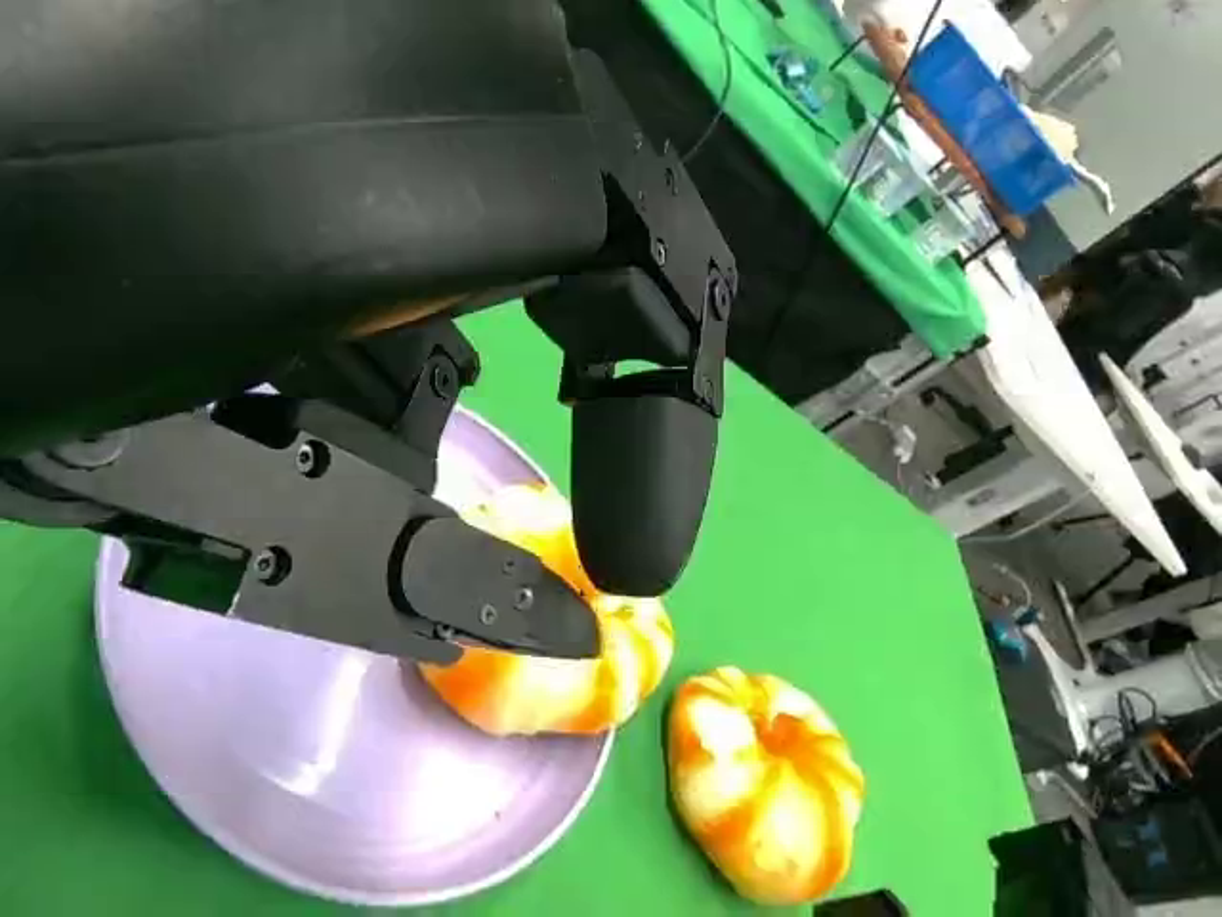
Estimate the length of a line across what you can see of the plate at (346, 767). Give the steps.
Real size ≈ 14.7 cm
Edge pixels: (106, 675), (547, 848)
Size in the image = sqrt((547 - 106)^2 + (848 - 675)^2) = 474 px
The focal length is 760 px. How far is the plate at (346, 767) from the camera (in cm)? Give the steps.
Depth = focal length * real size / size in the image = 760 * 14.7 / 474 = 23.6 cm
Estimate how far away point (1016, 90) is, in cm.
110.7
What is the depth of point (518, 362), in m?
0.430
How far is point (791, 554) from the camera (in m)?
0.513
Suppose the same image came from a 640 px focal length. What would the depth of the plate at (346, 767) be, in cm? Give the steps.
Depth = focal length * real size / size in the image = 640 * 14.7 / 474 = 19.8 cm
